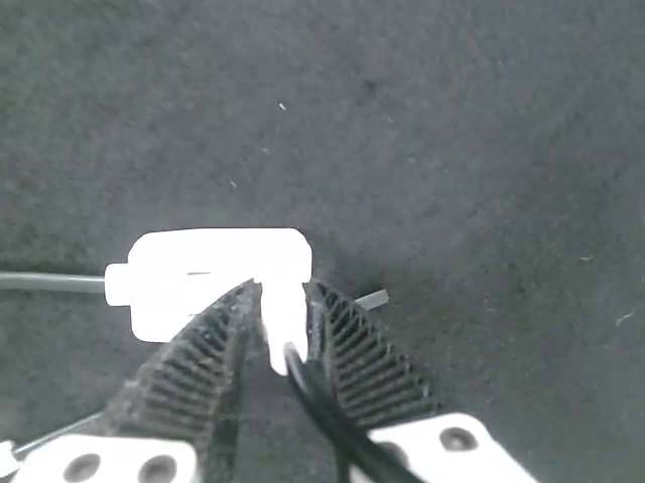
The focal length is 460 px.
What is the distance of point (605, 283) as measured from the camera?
6.35 inches

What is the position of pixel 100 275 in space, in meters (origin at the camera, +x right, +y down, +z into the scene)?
(-0.064, 0.012, 0.136)

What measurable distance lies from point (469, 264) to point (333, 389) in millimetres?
81

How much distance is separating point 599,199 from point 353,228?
0.083 metres

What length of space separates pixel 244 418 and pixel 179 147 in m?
0.092

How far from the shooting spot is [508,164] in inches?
5.70

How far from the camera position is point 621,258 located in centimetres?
15.9

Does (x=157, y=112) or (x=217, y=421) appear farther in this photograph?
(x=157, y=112)

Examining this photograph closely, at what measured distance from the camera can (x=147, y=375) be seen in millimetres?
90

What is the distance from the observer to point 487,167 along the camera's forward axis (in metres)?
0.144

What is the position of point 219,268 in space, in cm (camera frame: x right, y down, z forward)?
(-2.8, 1.0, 13.1)

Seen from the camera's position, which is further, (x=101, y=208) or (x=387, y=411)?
(x=101, y=208)

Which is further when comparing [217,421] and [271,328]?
[271,328]

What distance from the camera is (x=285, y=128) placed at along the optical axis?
5.21 inches

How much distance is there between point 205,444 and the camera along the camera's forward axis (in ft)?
0.251

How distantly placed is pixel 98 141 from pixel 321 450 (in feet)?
0.412

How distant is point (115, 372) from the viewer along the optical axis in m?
0.145
